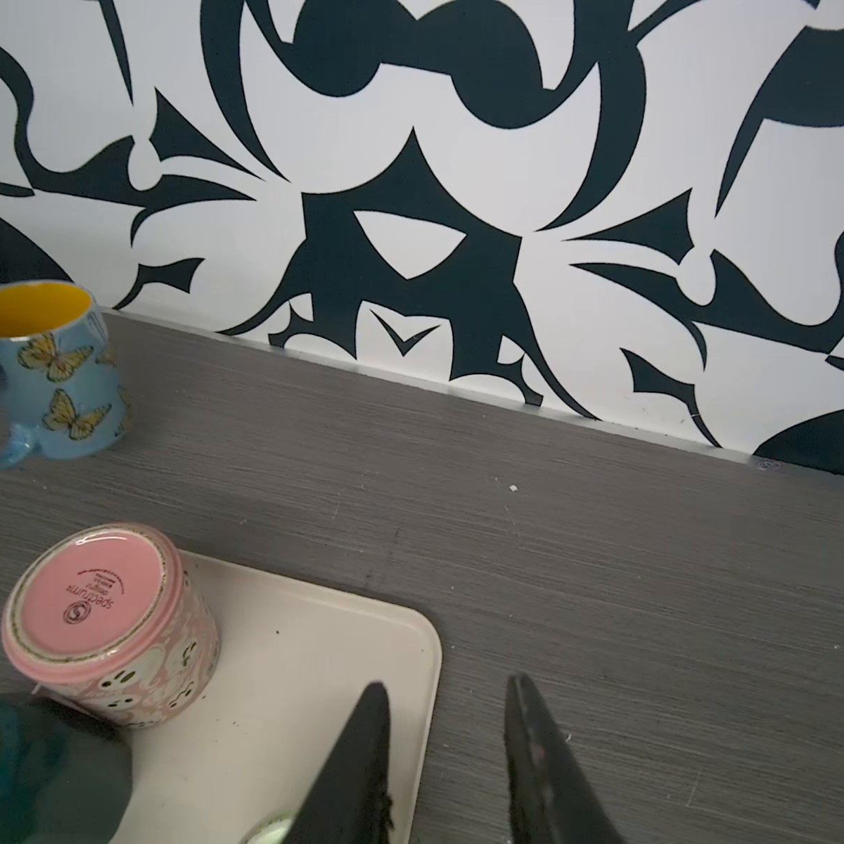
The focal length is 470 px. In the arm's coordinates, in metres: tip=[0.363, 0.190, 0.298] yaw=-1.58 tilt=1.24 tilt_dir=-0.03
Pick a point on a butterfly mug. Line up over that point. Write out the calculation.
Butterfly mug: pixel (58, 380)
Spot straight below the gripper: below the picture
Gap right in the picture ≈ -0.289 m
Gap up in the picture ≈ 0.250 m
Picture right, in the arm's axes = (cos(yaw), sin(yaw)) = (cos(-1.58), sin(-1.58)) = (-0.009, -1.000)
Picture up, in the arm's axes = (-sin(yaw), cos(yaw)) = (1.000, -0.009)
Move = gap right × picture right + gap up × picture up = -0.289 × (-0.009, -1.000) + 0.250 × (1.000, -0.009) = (0.253, 0.287) m
Goal = tip + move = (0.363, 0.190) + (0.253, 0.287) = (0.616, 0.477) m
Distance to move = √(0.253² + 0.287²) = 0.383 m
Lined up to begin with (within 0.02 m)? 0.383 ≥ 0.02, so no
